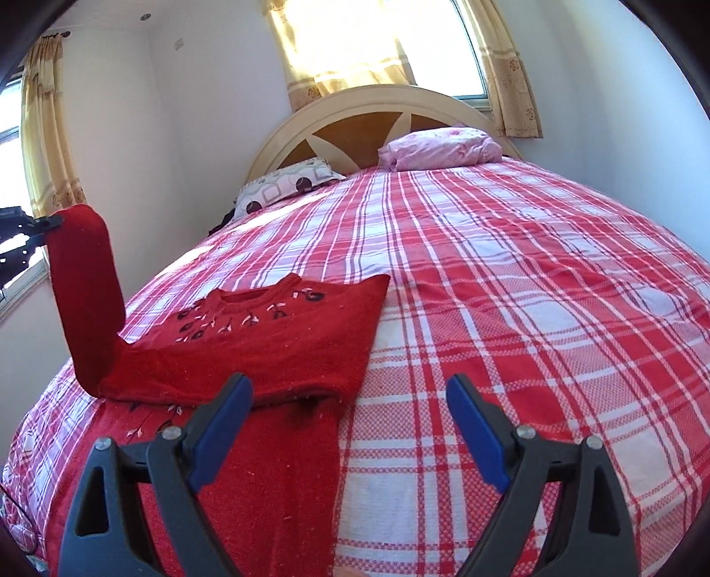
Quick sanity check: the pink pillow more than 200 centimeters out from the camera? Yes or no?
no
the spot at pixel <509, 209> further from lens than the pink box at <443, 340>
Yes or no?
not visible
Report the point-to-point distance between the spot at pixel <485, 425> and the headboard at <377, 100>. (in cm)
164.3 centimeters
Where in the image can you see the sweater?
<275, 337>
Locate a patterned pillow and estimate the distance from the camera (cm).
<289, 182>, 119.0 centimeters
